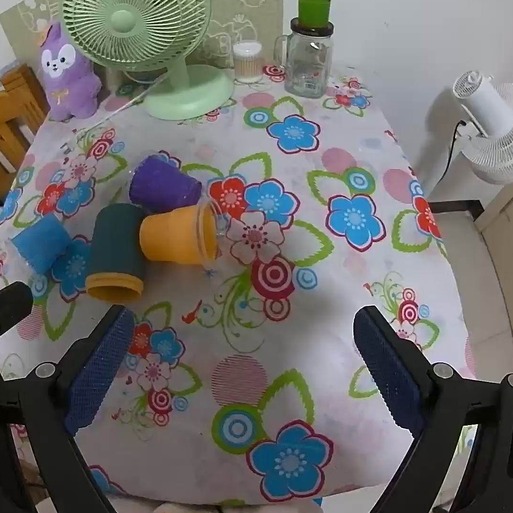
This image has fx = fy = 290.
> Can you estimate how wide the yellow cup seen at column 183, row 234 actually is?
5.8 centimetres.
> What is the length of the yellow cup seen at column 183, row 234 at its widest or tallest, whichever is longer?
9.1 centimetres.
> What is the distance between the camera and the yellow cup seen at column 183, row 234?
28.9 centimetres.
